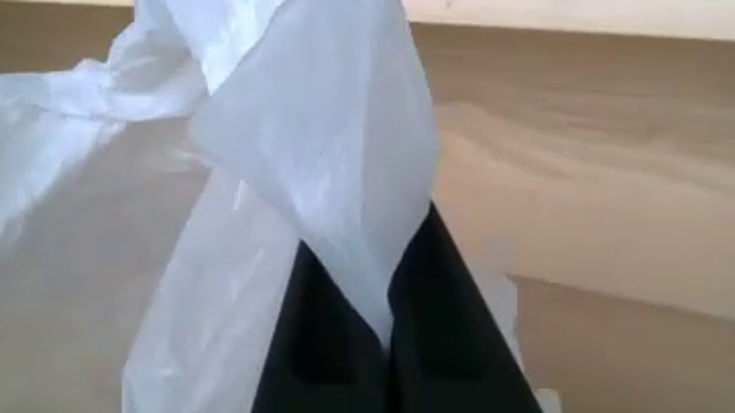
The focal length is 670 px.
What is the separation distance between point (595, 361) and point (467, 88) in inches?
6.20

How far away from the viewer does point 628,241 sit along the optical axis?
0.366 meters

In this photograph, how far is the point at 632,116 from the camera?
0.342 m

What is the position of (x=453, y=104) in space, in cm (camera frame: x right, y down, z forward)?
(4.6, -5.6, 37.0)

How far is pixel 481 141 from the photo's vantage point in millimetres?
370

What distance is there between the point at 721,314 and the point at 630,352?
6.1 cm

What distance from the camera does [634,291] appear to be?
37.8 cm

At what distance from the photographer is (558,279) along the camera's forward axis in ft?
1.278

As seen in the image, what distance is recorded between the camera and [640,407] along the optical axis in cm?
32.6

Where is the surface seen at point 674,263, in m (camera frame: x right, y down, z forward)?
(0.162, 0.030, 0.362)

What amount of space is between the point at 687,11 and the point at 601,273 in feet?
0.601

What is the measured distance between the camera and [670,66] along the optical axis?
0.331m

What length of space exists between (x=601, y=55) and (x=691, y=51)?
40mm

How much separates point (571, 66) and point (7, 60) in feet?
1.253

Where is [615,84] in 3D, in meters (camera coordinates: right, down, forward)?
(0.123, -0.061, 0.340)

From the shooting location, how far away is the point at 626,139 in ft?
1.137

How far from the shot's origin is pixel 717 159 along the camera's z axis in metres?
0.336
